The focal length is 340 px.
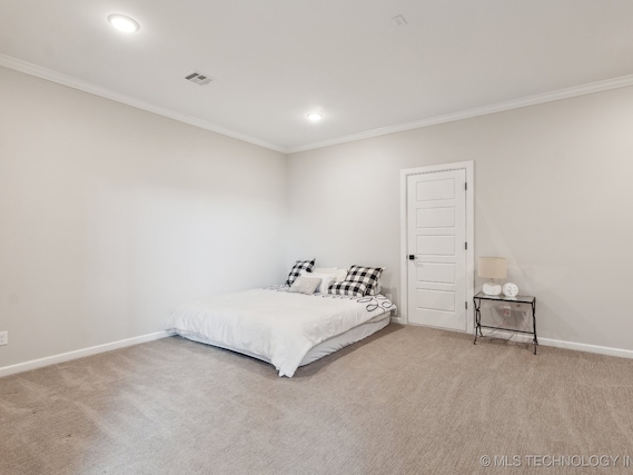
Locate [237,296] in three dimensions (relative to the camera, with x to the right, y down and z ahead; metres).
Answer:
(-1.03, 0.77, 4.44)

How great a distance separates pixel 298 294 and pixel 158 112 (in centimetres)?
285

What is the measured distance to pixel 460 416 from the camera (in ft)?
7.33

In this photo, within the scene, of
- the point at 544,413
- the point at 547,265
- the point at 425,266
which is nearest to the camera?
the point at 544,413

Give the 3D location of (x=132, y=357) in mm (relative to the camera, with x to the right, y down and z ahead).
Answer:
(-1834, 1204, 3435)

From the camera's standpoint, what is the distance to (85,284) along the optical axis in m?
3.45

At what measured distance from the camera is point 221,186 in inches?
191

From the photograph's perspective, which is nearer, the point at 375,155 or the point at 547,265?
the point at 547,265

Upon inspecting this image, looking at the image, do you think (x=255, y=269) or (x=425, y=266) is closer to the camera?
(x=425, y=266)

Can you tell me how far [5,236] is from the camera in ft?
9.85

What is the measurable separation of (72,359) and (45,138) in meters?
2.12

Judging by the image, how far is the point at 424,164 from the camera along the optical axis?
4483 mm

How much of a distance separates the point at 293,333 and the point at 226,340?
0.83 meters

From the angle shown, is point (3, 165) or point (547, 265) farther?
point (547, 265)

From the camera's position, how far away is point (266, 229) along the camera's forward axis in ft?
18.3

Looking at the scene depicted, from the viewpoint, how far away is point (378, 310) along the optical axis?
4194 mm

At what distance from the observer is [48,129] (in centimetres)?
325

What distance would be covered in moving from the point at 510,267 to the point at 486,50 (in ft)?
7.67

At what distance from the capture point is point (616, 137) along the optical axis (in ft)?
10.8

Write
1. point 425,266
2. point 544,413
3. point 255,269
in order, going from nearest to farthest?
point 544,413 → point 425,266 → point 255,269

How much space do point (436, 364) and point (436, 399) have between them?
0.74 metres

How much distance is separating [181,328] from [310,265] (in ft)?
7.02

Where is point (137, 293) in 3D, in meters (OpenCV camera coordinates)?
(-2.02, 0.63, 3.87)
